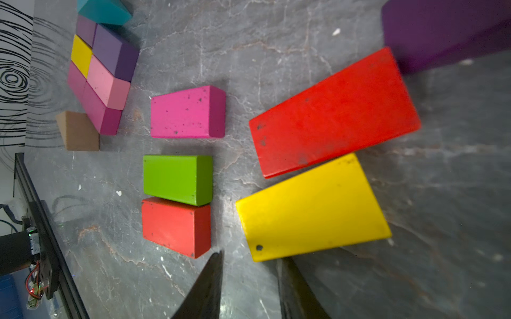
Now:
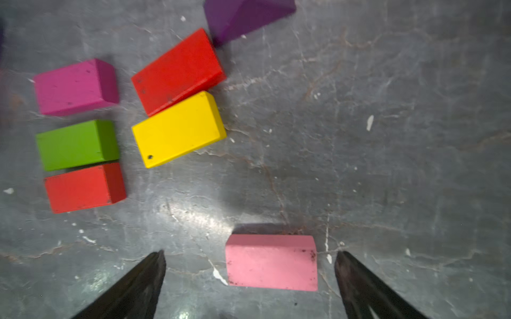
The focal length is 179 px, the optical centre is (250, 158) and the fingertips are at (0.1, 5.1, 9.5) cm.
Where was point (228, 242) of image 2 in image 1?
out of view
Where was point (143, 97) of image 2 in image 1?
[260, 150]
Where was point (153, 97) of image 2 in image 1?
[277, 153]
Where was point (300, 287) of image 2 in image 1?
out of view
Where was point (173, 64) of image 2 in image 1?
[319, 107]
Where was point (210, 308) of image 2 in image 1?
out of view
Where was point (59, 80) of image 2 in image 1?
[172, 105]
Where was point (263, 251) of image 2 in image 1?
out of view
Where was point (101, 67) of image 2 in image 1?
[213, 96]
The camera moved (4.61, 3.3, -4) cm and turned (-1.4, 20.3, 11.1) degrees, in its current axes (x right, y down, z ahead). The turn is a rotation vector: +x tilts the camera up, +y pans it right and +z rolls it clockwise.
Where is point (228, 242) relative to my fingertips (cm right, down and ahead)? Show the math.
Same point in image 1: out of view, so can't triangulate
Estimated depth ≈ 12.5 cm
Right of the camera ≈ -1.5 cm
Down from the camera ≈ 5.4 cm
Offset = (right, down, depth) − fingertips = (-1.5, 5.4, 12.5) − (0.1, 5.1, 9.5) = (-1.6, 0.3, 3.0) cm
Between the fingers? no
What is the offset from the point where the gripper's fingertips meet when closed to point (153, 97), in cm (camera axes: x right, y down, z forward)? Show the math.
Same point in image 1: (277, 153)
Lens distortion: small
With the camera's turn undone = (277, 153) rotated by (1.4, -20.3, -11.1) degrees = (211, 150)
Parallax in x = 211 − 153 = 58 px
Pixels from centre = 211 − 250 = -39 px
Depth = (focal length × move right − pixels from centre × move ahead) / parallax = (179 × 4.61 − (-39) × (-4)) / 58 = (825.19 − 156) / 58 = 669.19 / 58 = 11.5 cm
Right of the camera ≈ -6.2 cm
Down from the camera ≈ -3.7 cm
Offset = (right, down, depth) − fingertips = (-6.2, -3.7, 11.5) − (0.1, 5.1, 9.5) = (-6.3, -8.8, 2.0) cm
Between the fingers? no
